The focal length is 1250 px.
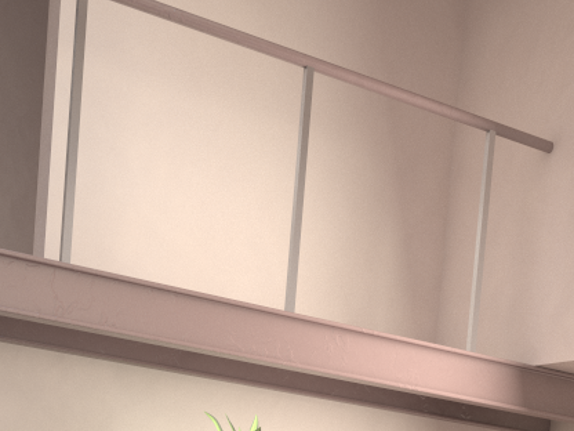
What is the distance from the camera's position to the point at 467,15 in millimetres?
6726

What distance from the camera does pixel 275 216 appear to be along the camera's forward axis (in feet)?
19.9

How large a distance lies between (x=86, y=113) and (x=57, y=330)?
3.00 feet

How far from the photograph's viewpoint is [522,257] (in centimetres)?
585

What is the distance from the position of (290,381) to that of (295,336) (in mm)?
773

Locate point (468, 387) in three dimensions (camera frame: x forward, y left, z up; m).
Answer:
(5.43, -0.76, -0.68)

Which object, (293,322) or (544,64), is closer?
(293,322)

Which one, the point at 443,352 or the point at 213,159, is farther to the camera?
the point at 213,159

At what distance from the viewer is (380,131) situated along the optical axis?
6.40m

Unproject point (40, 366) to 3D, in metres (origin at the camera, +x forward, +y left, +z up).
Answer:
(5.35, 1.00, -0.60)

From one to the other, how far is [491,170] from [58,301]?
1.99m

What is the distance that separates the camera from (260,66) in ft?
20.2

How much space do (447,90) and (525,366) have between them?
5.32 feet

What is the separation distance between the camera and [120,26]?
5.90 m

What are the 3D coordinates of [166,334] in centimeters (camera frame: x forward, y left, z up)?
(486, 45, -43)

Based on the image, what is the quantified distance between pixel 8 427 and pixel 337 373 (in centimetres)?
133

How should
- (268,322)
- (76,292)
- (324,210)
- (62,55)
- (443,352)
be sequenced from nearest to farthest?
(76,292)
(268,322)
(443,352)
(62,55)
(324,210)

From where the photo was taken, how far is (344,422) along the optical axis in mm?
5926

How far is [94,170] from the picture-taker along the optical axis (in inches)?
225

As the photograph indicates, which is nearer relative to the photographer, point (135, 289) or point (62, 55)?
point (135, 289)

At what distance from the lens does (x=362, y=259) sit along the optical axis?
6.24 meters

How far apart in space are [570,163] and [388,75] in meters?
1.14

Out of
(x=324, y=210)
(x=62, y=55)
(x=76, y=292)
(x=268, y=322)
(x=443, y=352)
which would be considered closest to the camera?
(x=76, y=292)
